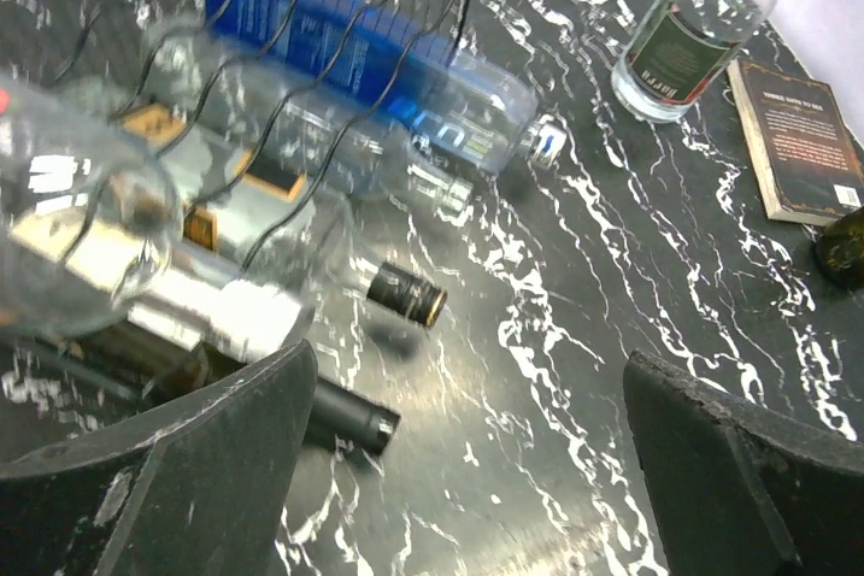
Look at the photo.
the dark bottle cap at (403, 292) along-axis offset from the jaw tips: 13.3 centimeters
the dark bottle cap at (403, 292) lateral offset from jaws: Left: 4.3 centimeters
